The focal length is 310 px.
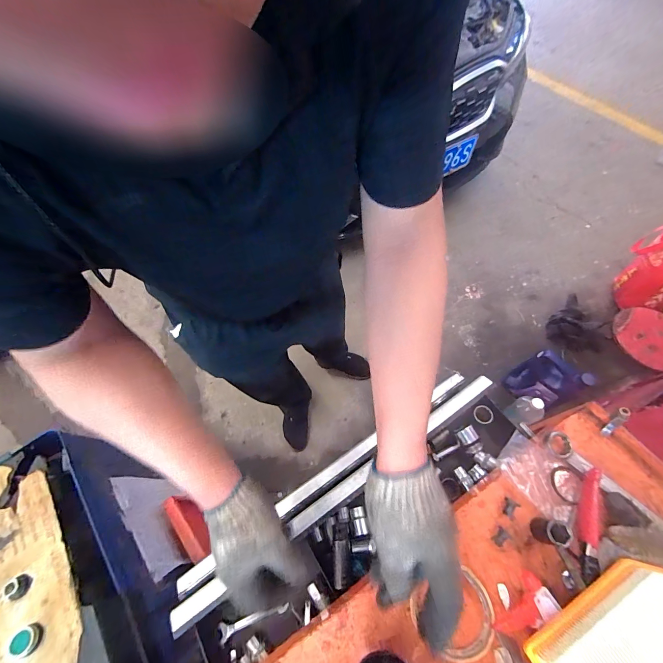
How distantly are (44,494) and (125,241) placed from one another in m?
0.526

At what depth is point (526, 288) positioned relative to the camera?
180.8 centimetres

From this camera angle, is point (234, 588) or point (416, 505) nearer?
point (416, 505)

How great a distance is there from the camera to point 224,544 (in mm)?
329

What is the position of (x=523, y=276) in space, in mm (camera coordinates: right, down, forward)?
(1138, -328, 1832)

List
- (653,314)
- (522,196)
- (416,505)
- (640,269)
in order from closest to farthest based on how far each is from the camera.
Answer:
(416,505) < (653,314) < (640,269) < (522,196)

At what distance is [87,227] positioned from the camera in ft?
0.723

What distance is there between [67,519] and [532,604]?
0.666 meters

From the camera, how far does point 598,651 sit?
0.270m

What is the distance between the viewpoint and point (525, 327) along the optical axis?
1.663m

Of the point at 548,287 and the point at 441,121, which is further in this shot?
the point at 548,287

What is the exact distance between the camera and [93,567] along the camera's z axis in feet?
1.519

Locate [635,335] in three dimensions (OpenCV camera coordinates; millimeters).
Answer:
(1235, 18, 1253)

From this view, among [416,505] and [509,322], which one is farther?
[509,322]

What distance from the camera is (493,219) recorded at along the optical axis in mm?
2098

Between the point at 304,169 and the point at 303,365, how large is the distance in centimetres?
135.2

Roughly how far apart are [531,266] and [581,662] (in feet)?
6.606

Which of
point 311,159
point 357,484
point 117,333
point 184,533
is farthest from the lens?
point 184,533

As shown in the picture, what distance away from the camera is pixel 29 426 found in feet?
5.332

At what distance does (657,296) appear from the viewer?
4.781 feet

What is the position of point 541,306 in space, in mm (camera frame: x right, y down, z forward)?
(1184, -142, 1740)

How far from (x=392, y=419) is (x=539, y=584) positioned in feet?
0.808

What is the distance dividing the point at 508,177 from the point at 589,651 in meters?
2.552
